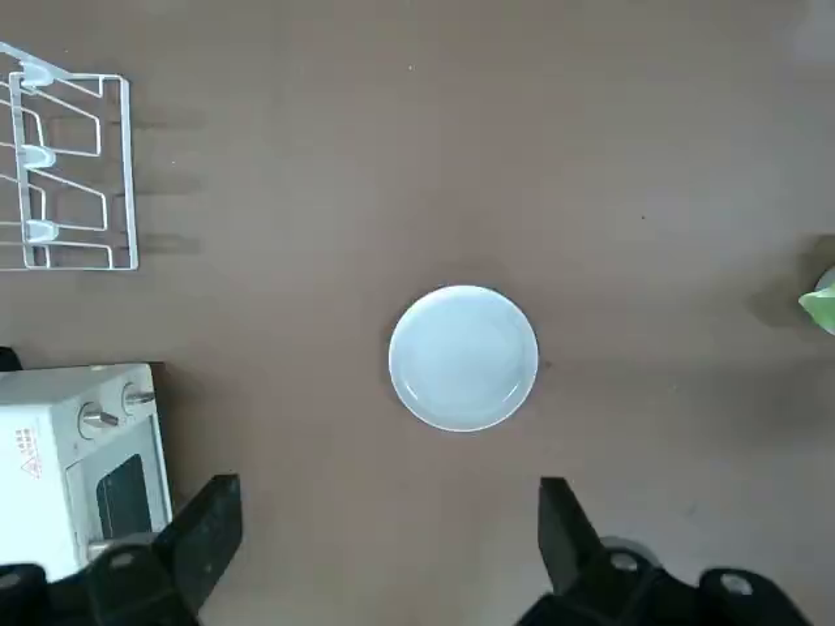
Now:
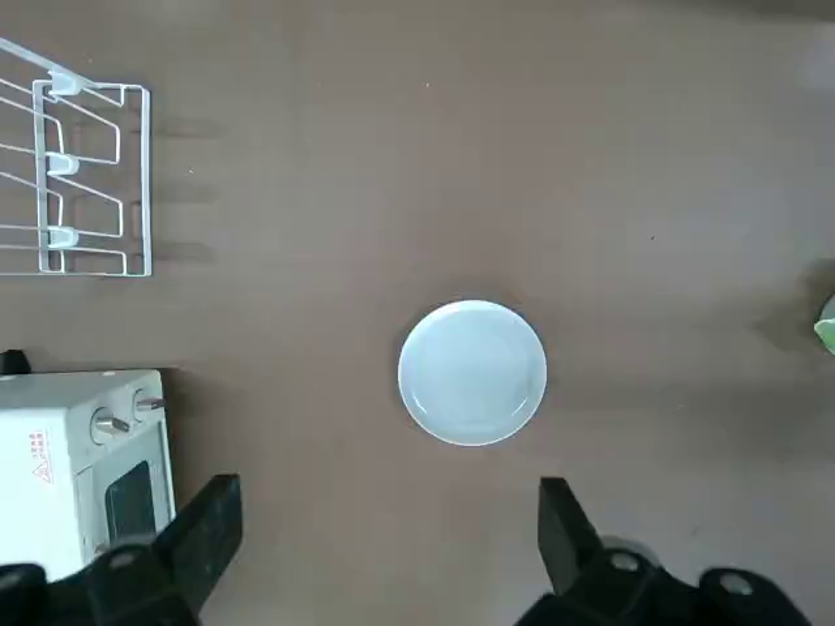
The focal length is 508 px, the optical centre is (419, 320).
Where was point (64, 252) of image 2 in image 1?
[49, 247]
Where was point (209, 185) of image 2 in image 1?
[192, 176]
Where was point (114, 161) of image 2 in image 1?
[94, 153]
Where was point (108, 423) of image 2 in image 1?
[97, 417]
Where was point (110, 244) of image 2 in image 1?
[94, 238]
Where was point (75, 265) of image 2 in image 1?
[60, 260]
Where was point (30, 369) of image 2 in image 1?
[20, 366]
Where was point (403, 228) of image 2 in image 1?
[390, 214]
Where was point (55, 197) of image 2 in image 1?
[37, 192]
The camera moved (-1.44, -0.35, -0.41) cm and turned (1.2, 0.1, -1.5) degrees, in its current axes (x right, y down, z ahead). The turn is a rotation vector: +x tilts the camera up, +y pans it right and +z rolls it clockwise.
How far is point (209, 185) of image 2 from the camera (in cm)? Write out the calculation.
Match in image 1: (192, 176)
Lens distortion: small
Corrected for the turn = (192, 176) rotated by (-1.2, -0.1, 1.5) degrees = (196, 181)
Disparity in x = 196 − 209 = -13 px
Pixels from centre = 196 − 419 = -223 px
Depth = (focal length × move right − pixels from centre × move ahead) ÷ disparity = (508 × (-1.44) − (-223) × (-0.41)) ÷ (-13) = (-731.52 − 91.43) ÷ (-13) = -822.95 ÷ (-13) = 63.3 cm
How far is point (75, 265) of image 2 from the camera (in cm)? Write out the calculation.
Match in image 1: (60, 260)
Lens distortion: small
Corrected for the turn = (60, 260) rotated by (-1.2, -0.1, 1.5) degrees = (61, 261)
Disparity in x = 61 − 75 = -14 px
Pixels from centre = 61 − 419 = -358 px
Depth = (focal length × move right − pixels from centre × move ahead) ÷ disparity = (508 × (-1.44) − (-358) × (-0.41)) ÷ (-14) = (-731.52 − 146.78) ÷ (-14) = -878.3 ÷ (-14) = 62.7 cm
